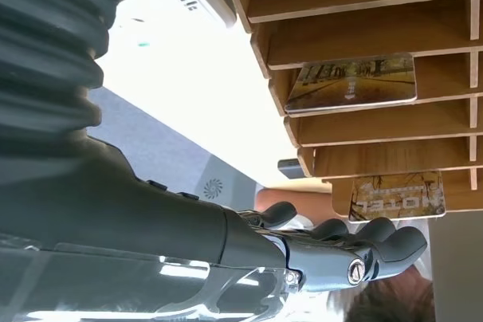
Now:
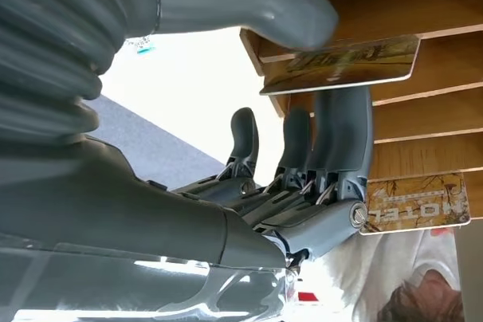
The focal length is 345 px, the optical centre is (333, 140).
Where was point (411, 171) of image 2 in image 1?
[396, 168]
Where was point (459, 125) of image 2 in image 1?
[440, 130]
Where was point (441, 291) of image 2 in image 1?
[414, 279]
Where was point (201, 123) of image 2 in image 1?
[193, 112]
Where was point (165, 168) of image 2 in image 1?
[141, 152]
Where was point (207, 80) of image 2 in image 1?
[203, 72]
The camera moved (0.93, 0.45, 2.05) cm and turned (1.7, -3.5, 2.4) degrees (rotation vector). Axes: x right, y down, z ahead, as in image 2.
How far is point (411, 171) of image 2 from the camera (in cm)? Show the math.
Same point in image 1: (396, 168)
Lens distortion: small
Corrected for the turn = (396, 168) rotated by (-1.7, 3.5, -2.4) degrees = (420, 176)
Shift in x = 420 - 411 = 9 px, too small to triangulate
Depth by eye ≈ 18.7 cm
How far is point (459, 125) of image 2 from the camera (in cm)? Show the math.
Same point in image 1: (440, 130)
Lens distortion: small
Corrected for the turn = (440, 130) rotated by (-1.7, 3.5, -2.4) degrees = (463, 135)
Shift in y = 135 - 125 = 10 px
Pixels from centre = 135 - 140 = -5 px
Depth = (focal length · move down - pixels from centre · move ahead) / shift = (345 · 0.45 - (-5) · 2.05) / 10 = (155.25 - (-10.25)) / 10 = 165.5 / 10 = 16.6 cm
